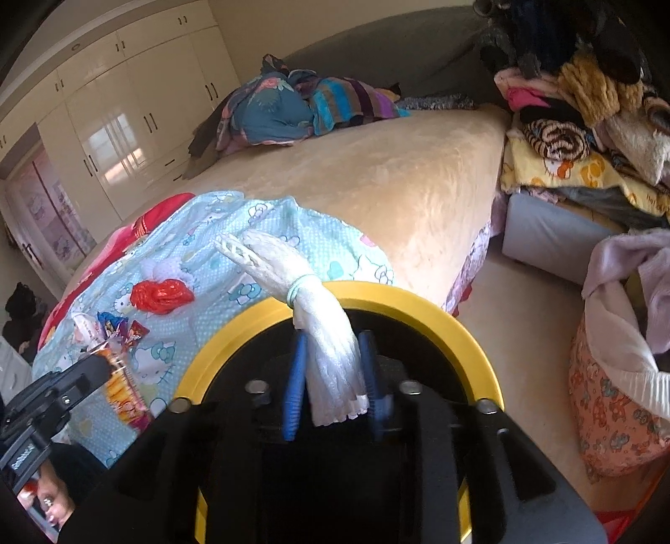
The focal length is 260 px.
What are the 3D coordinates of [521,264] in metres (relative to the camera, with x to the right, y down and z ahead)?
(0.681, -0.038, 0.745)

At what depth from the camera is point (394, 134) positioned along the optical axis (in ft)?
2.28

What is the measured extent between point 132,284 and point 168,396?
13.49 inches

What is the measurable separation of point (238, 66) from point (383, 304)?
133.74 inches

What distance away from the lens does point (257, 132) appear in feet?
2.98

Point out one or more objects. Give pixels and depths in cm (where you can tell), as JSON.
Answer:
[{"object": "yellow-rimmed bin", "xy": [437, 312], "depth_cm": 18.6}, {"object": "white foam net", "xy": [331, 356]}]

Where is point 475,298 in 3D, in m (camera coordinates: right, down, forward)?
(0.452, 0.076, 0.729)

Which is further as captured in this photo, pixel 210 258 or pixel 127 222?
pixel 127 222

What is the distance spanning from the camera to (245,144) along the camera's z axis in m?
1.37

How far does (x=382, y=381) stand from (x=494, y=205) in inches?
31.88

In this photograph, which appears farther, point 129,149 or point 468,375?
point 129,149

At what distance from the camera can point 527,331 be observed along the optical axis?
57.9 cm

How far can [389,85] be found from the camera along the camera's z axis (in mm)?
1172

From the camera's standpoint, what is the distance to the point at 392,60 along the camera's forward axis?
1047 mm

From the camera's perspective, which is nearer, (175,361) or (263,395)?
(263,395)

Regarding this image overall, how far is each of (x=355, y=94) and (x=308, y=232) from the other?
88.8cm

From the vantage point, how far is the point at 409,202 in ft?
1.37

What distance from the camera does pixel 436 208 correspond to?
0.44m
